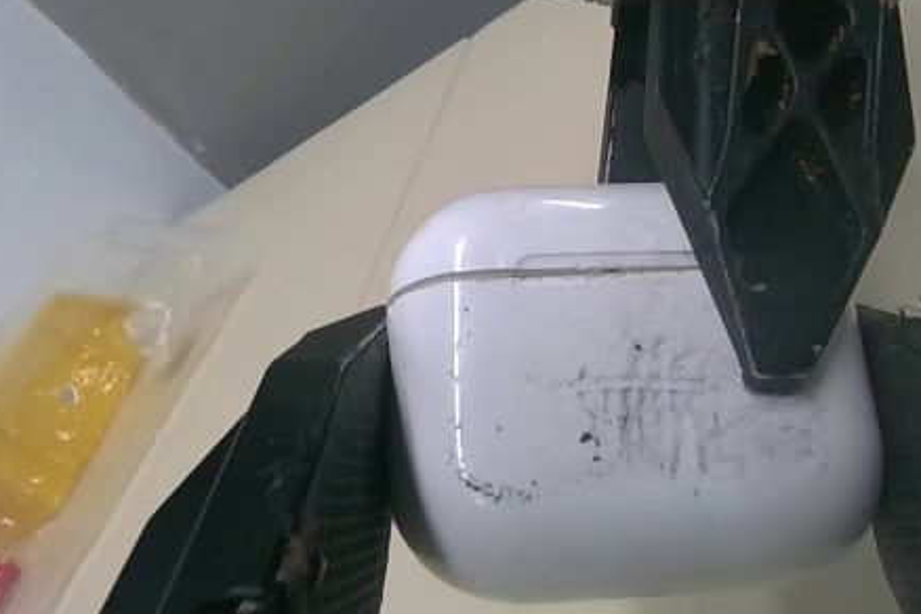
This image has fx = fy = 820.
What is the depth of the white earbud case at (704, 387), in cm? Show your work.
Actual size ≈ 4.9 cm
Endpoints: (399, 399), (870, 382)
Size in pixels = √((870 − 399)² + (399 − 382)²) = 471 px
Distance = focal length × actual size / size in pixels = 820 × 4.9 / 471 = 8.5 cm
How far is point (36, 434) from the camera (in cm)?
44.6
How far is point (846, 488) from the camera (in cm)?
8.0
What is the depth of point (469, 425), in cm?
7.9
